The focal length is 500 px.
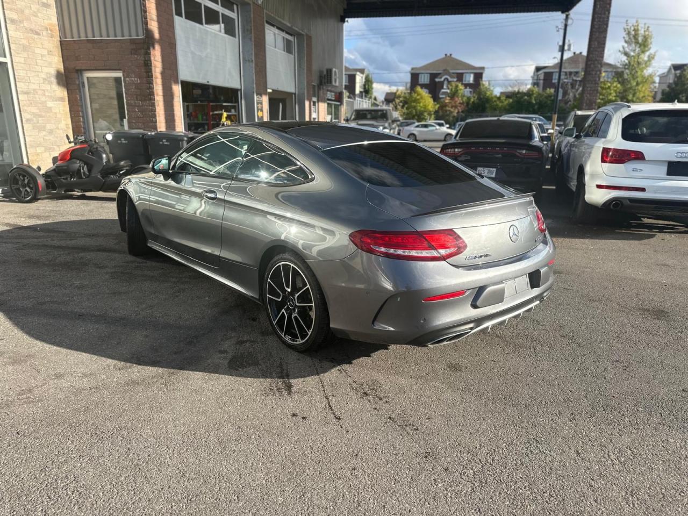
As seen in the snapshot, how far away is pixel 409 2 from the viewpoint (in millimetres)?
25250

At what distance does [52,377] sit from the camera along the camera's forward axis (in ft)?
10.6

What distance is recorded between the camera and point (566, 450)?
2.59 metres

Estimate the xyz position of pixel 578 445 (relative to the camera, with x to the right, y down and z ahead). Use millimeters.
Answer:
(1238, 988, 2625)

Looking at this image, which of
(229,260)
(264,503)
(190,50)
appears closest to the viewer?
(264,503)

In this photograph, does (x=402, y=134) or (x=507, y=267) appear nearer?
(x=507, y=267)

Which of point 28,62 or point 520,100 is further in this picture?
point 520,100

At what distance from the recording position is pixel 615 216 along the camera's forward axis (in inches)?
333

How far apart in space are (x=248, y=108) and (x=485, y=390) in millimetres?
17127

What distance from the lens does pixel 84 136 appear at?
1072 centimetres

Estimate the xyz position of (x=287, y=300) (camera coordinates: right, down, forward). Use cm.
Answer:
(-40, 30, 353)

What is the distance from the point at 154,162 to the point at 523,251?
3.61 meters

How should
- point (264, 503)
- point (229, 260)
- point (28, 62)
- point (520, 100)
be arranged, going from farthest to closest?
point (520, 100)
point (28, 62)
point (229, 260)
point (264, 503)

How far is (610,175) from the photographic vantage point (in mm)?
6785

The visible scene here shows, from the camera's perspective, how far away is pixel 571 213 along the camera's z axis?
897 cm

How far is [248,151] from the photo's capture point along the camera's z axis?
4.09 meters

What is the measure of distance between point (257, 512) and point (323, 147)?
2.51 metres

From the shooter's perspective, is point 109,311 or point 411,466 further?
point 109,311

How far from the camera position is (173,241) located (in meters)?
4.72

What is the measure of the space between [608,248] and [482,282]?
14.7 feet

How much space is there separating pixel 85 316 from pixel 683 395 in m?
4.44

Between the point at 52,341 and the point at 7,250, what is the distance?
313 cm

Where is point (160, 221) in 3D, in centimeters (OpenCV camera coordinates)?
(-180, -36, 489)
